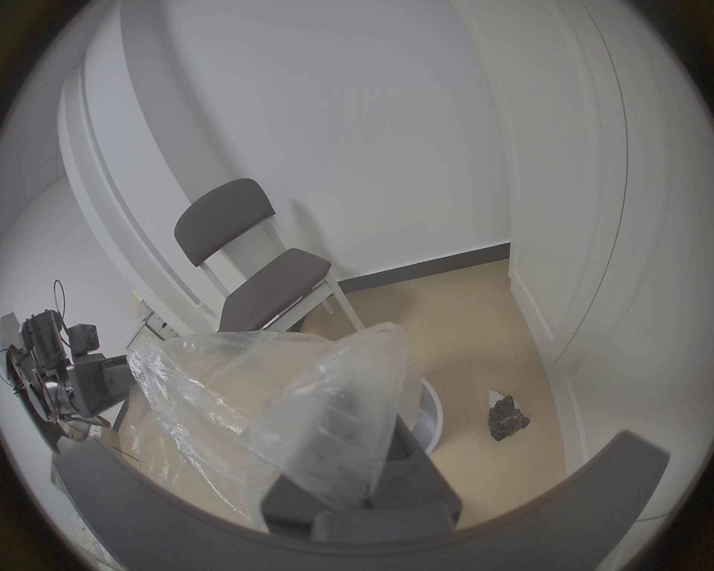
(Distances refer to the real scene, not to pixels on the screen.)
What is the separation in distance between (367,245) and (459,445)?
0.852 metres

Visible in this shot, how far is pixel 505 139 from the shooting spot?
0.351 metres

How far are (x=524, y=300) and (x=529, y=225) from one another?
0.852 feet

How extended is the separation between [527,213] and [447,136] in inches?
15.77

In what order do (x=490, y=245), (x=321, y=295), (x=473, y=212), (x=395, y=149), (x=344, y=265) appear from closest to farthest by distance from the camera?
1. (x=321, y=295)
2. (x=395, y=149)
3. (x=473, y=212)
4. (x=490, y=245)
5. (x=344, y=265)

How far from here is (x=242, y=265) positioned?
0.786 metres

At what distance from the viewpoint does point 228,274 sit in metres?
0.777

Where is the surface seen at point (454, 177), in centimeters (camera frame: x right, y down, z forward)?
(38.1, -42.3, 63.3)

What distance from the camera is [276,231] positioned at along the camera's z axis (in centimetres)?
75.5

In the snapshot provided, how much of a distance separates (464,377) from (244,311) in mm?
705

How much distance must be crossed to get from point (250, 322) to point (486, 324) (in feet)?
2.548

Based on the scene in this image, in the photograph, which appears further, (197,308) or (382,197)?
(197,308)

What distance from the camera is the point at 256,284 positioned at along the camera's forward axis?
2.056ft

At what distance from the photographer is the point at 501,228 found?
0.716 m

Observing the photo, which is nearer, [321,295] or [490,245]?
[321,295]

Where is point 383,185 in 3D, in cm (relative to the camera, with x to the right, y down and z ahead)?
(10.8, -40.5, 71.5)

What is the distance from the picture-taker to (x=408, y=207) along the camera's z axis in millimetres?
753

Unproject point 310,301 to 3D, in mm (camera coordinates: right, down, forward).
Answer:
(-130, 42, 532)

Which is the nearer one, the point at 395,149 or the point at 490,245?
the point at 395,149

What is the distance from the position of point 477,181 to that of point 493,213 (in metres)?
0.160

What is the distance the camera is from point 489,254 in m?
0.801

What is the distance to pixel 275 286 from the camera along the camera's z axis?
54.1 centimetres

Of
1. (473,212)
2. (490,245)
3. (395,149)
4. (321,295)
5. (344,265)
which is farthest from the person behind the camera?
(344,265)
